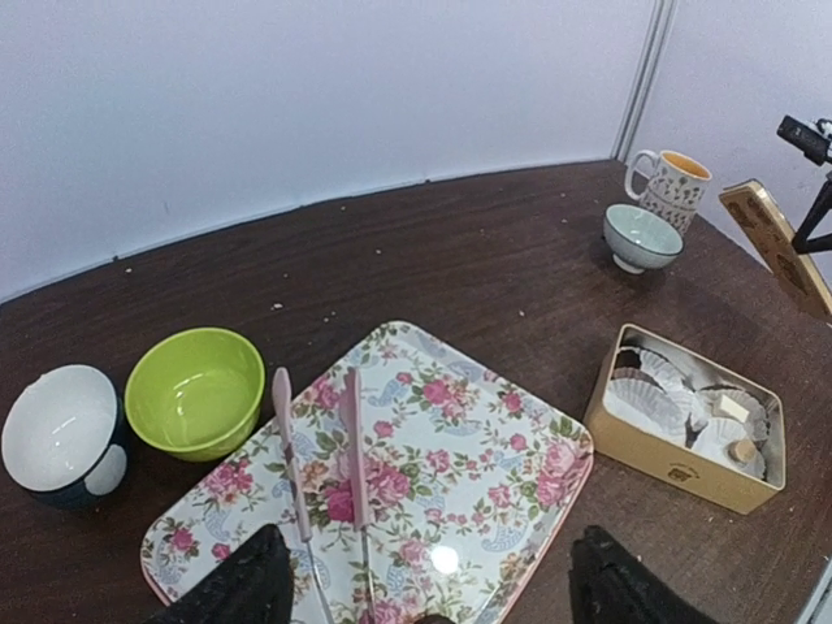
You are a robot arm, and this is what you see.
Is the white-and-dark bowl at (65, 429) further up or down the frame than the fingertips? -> up
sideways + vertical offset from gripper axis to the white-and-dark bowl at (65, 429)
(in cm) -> left: 29.7 cm / down: 10.0 cm
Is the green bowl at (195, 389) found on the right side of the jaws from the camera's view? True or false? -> false
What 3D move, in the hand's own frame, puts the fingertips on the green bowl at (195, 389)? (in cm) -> left: 19.8 cm / down: 9.9 cm / forward: 21.4 cm
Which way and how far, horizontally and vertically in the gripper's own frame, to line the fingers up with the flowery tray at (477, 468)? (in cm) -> right: 3.5 cm / down: 14.2 cm
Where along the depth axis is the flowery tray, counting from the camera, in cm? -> 31.6 cm
